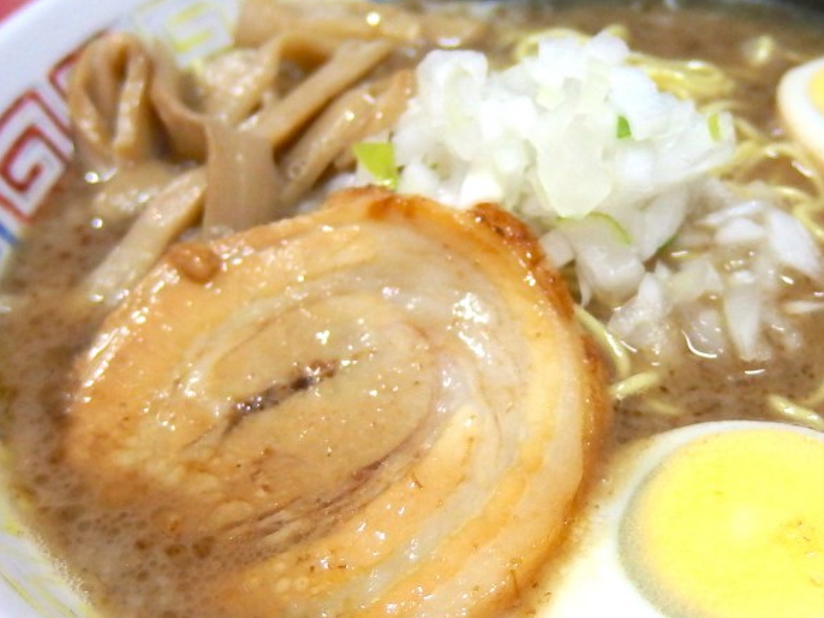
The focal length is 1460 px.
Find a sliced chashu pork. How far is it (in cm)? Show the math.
Position in the image: (352, 420)
Edge pixels: (74, 399), (599, 443)
Span in pixels = √((599 − 74)² + (443 − 399)²) = 527 px
Real span ≈ 7.2 cm
Depth = focal length × real span ÷ span in pixels = 1460 × 7.2 ÷ 527 = 19.9 cm
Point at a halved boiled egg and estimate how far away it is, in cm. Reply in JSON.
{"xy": [713, 587], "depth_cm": 17.5}
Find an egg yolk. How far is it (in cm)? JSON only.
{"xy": [754, 536], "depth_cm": 17.8}
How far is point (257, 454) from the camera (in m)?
0.197
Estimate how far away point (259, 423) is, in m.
0.200
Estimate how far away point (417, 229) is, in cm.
21.4
